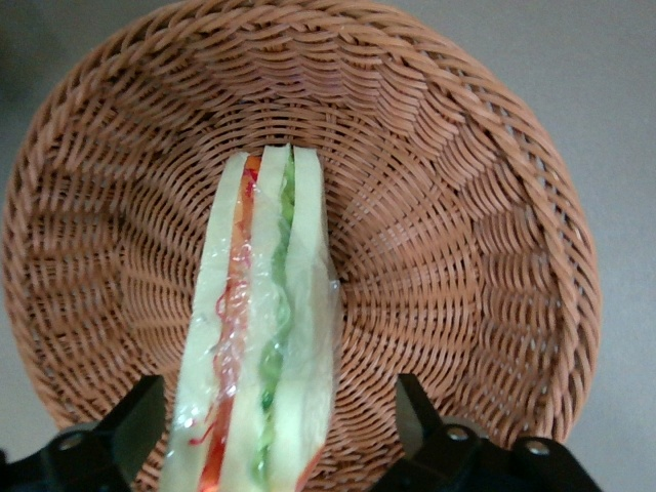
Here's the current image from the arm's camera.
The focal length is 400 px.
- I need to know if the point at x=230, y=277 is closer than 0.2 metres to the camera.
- Yes
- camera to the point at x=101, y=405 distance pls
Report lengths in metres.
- 0.239 metres or so.
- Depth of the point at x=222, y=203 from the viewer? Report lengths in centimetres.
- 16.2 centimetres from the camera.
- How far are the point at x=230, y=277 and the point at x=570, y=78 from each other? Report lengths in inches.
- roughly 7.3 inches
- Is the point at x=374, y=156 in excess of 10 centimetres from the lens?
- Yes
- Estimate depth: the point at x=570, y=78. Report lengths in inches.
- It's 7.6 inches away.
